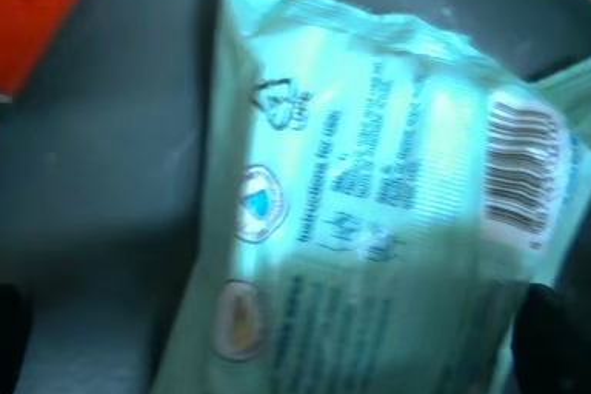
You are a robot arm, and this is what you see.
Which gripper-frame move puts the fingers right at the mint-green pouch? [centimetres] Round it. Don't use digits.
right by two centimetres; up by three centimetres; back by zero centimetres
